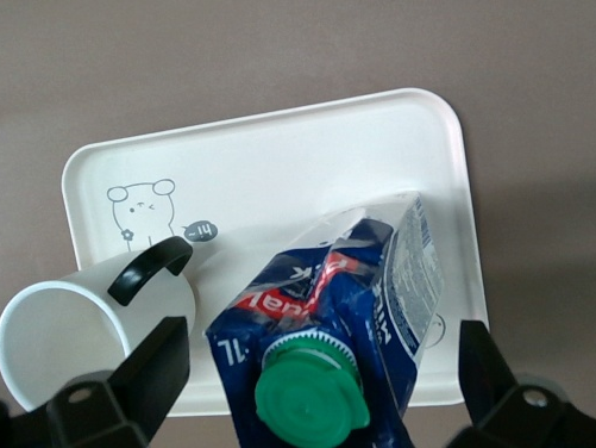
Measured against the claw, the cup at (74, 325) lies left.
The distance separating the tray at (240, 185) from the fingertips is 20.0 centimetres.
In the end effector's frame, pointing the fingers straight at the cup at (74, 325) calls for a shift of 19.0 centimetres to the left and 7.4 centimetres down.
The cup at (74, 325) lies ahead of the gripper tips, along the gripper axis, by 15.5 centimetres.
